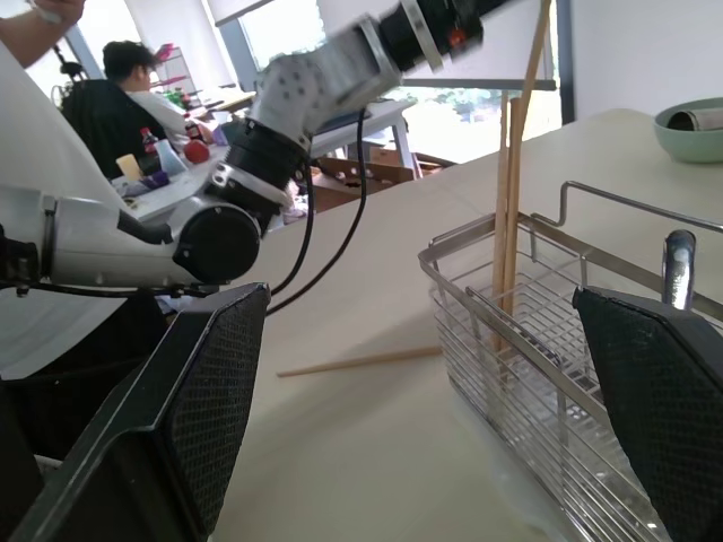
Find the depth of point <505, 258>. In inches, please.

12.5

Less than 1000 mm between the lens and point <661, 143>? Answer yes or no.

Yes

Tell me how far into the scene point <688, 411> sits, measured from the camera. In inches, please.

2.6

